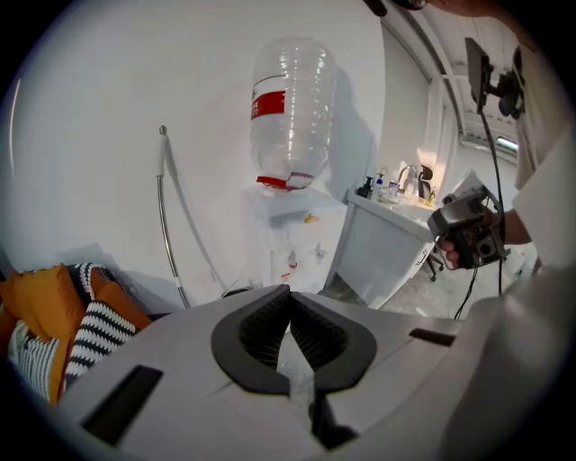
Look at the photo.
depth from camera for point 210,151 Depth: 401 millimeters.
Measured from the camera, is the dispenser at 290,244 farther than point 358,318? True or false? true
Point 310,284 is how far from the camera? Maybe 587 millimeters.
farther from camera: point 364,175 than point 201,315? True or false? true
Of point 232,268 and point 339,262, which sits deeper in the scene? Point 339,262 is deeper.
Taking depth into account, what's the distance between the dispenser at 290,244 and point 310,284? About 319 millimeters apart.
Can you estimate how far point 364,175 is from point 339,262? It comes to 630 millimeters.
